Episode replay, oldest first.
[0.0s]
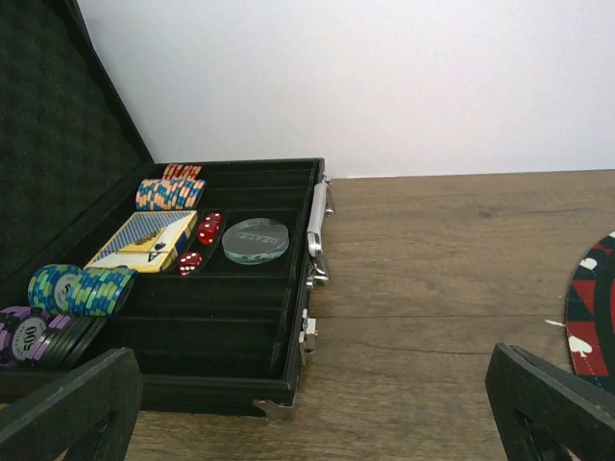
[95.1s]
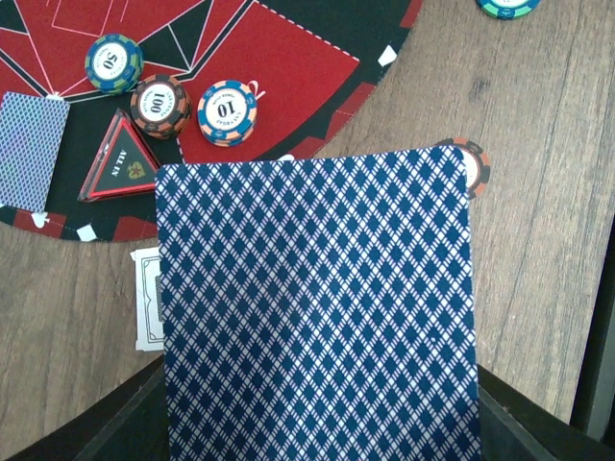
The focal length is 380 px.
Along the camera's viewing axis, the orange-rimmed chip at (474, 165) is 226mm out.
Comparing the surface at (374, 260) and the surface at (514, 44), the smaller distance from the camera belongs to the surface at (374, 260).
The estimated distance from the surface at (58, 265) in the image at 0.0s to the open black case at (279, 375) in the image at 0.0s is 195mm.
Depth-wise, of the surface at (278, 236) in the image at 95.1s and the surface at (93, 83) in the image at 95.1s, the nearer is the surface at (278, 236) in the image at 95.1s.
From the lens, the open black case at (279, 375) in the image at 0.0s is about 202mm away.
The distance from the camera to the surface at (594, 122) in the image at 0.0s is 416mm.
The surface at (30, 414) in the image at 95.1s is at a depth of 267mm.
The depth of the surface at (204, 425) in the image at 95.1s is 71mm.
